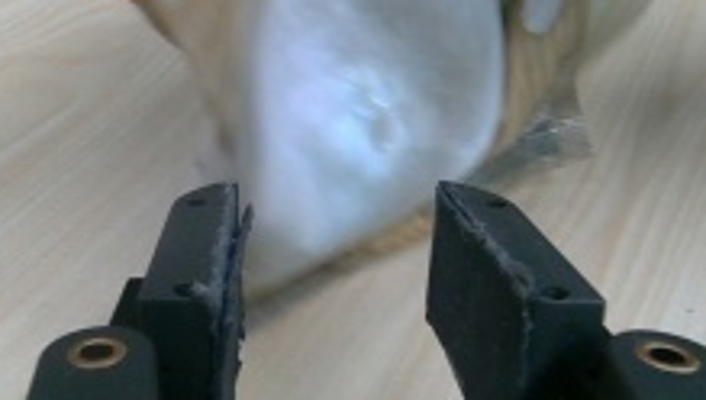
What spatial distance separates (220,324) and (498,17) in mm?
109

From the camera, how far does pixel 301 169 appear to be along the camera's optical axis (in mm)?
146

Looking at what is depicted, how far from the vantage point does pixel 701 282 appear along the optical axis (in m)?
0.221

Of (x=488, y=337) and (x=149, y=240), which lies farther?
(x=149, y=240)

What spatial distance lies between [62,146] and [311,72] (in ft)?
0.324

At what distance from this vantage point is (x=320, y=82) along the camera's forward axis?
142 mm

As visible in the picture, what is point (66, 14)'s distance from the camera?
238 millimetres

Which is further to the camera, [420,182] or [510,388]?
[420,182]

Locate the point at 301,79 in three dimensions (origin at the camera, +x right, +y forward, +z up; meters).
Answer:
(-0.011, 0.140, 0.024)

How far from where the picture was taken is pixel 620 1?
0.319m

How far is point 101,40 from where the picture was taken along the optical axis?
234 millimetres

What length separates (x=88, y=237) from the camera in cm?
18.3

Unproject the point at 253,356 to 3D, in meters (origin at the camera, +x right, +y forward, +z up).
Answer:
(-0.025, 0.172, -0.039)

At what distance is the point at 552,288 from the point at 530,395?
12 mm

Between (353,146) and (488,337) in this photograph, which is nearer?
(488,337)

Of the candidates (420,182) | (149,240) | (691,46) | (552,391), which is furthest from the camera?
(691,46)

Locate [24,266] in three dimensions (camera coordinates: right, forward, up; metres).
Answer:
(-0.085, 0.173, -0.017)

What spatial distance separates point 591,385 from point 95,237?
0.471ft

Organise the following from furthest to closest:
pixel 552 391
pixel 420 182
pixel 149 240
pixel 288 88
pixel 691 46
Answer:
pixel 691 46 → pixel 149 240 → pixel 420 182 → pixel 288 88 → pixel 552 391

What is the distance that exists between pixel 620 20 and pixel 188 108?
19.2 centimetres

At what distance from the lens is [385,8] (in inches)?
5.54

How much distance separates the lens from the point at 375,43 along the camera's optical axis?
144 mm

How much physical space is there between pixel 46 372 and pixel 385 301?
13.2 cm
